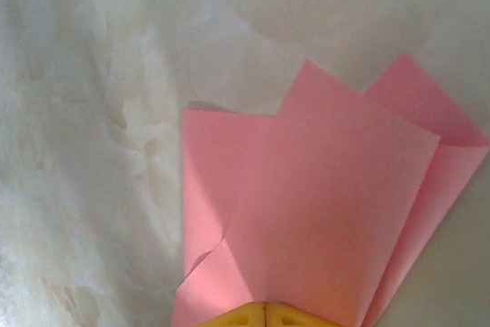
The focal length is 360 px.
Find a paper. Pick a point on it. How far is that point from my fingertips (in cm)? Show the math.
Where the fingertips would meet: pixel (264, 321), depth ≈ 9.3 cm
Paper: pixel (314, 202), depth ≈ 7.7 cm
Forward = object depth − fingertip depth = 7.7 − 9.3 = -1.6 cm
Right of the fingertips ≈ 1.1 cm
Down from the fingertips ≈ -3.2 cm
Distance = √(forward² + right² + down²) = √((-1.6)² + 1.1² + (-3.2)²) = 3.7 cm
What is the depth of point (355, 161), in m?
0.069
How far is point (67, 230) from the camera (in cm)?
17.5
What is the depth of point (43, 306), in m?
0.224
